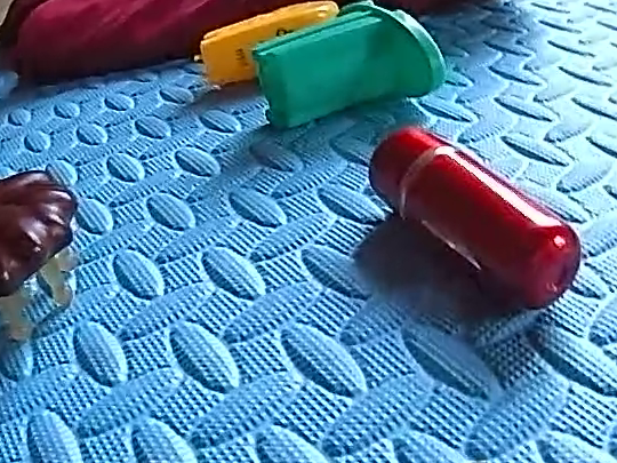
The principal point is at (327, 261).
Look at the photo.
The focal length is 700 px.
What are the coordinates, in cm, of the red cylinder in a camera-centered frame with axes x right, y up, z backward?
(3.3, 3.0, -18.7)
